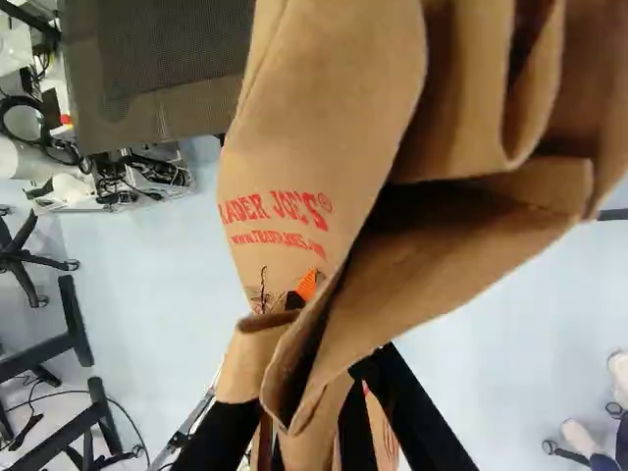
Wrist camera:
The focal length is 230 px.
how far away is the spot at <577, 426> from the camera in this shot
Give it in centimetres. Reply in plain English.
Looking through the camera, the spot at <577, 426> is about 116.1 cm away.

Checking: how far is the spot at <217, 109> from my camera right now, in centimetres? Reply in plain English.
The spot at <217, 109> has a depth from the camera of 52.6 cm.

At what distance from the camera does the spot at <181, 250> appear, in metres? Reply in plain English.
The distance between the lens and the spot at <181, 250> is 1.300 m.

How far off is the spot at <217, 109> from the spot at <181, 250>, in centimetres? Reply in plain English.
Between the spot at <181, 250> and the spot at <217, 109>, the distance is 101.0 cm.

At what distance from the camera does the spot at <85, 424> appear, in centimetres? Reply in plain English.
The depth of the spot at <85, 424> is 134.6 cm.

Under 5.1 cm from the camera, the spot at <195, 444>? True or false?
False

